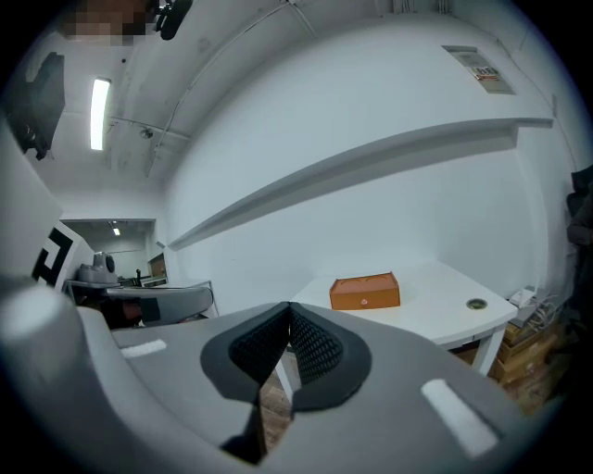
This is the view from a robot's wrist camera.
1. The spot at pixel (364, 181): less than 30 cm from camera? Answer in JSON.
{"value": false}
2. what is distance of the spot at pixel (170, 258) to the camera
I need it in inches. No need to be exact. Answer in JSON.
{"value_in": 105}
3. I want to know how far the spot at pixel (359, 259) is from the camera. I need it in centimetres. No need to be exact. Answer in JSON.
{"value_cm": 86}
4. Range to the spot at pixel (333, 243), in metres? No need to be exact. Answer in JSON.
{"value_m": 0.94}
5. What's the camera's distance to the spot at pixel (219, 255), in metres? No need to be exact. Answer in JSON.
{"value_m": 1.65}
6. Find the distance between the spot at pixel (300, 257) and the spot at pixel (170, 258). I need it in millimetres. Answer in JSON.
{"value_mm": 3446}
